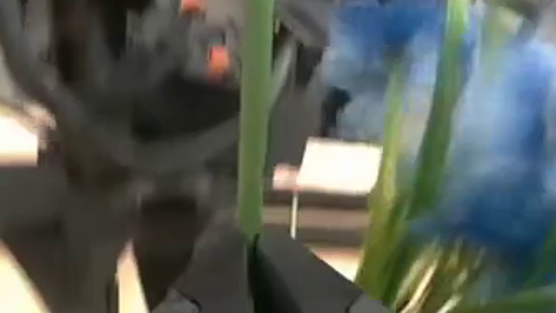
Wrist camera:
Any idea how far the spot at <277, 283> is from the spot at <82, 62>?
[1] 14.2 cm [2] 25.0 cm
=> 1
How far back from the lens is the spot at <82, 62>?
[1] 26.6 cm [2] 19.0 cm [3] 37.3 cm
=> 2
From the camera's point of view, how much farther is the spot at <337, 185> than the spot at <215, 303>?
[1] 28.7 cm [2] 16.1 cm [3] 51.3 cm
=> 3
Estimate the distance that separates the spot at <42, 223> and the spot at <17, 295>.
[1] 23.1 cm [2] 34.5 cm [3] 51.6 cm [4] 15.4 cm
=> 1
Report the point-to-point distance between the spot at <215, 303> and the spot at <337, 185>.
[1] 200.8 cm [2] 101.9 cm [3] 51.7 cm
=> 3
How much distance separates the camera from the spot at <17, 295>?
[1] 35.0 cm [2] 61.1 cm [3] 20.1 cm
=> 1
